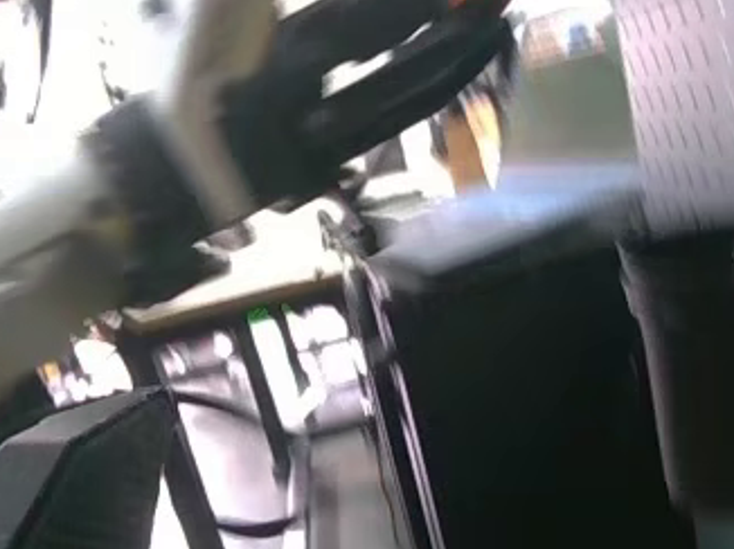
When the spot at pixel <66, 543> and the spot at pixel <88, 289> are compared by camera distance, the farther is the spot at pixel <88, 289>.
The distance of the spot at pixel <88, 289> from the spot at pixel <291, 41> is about 9.3 cm.
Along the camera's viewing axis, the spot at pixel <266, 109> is 25.7 cm out.
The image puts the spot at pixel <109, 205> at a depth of 25.2 cm.
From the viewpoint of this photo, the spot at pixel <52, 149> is 25.1 cm away.
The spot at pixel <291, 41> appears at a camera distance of 26.4 cm.
